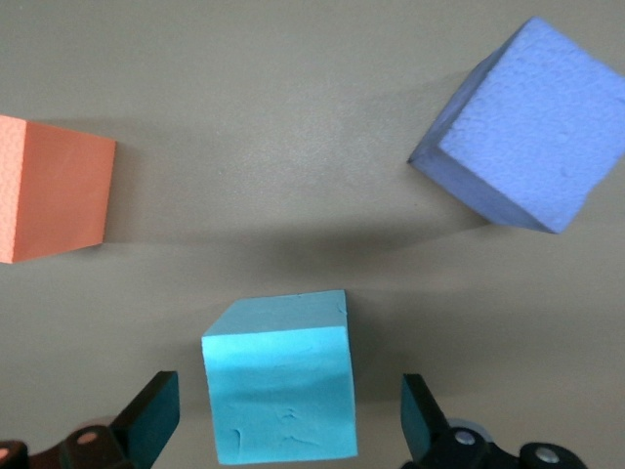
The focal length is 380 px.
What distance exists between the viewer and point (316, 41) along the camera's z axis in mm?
199

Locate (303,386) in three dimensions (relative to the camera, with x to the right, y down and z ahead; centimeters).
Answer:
(-0.5, 6.1, 15.6)

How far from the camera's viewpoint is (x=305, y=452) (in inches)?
6.26

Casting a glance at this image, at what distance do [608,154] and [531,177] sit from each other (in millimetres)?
29

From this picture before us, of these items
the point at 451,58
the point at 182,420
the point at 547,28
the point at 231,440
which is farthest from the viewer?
the point at 182,420

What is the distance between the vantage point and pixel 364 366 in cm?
21.6

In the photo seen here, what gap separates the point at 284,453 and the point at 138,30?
0.731 ft

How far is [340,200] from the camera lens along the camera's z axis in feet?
0.68

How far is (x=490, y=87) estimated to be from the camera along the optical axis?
0.460 ft

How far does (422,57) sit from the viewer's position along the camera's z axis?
19.7cm

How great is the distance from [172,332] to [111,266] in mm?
52

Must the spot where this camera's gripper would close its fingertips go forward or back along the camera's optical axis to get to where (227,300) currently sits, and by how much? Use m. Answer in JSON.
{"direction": "forward", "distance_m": 0.051}

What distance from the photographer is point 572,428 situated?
21.5 cm

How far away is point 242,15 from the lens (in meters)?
0.20

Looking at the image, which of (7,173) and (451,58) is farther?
(451,58)

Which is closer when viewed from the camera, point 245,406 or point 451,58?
point 245,406

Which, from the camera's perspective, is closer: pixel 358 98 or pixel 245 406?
pixel 245 406

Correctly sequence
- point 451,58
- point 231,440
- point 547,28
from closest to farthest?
point 547,28 → point 231,440 → point 451,58

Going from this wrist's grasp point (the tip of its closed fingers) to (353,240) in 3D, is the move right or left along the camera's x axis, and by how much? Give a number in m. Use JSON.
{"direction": "right", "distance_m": 0.031}

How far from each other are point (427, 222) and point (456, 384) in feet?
0.31

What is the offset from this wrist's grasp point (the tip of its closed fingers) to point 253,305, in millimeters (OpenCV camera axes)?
(-22, -27, 36)

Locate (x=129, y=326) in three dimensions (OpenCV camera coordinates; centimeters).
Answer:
(-10.9, 5.1, 22.0)

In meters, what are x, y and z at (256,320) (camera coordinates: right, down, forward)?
(-0.027, 0.037, 0.173)

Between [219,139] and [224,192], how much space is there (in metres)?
0.03

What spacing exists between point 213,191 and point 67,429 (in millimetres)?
172

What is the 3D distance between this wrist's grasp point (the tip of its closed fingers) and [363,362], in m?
0.06

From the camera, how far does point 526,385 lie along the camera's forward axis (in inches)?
8.40
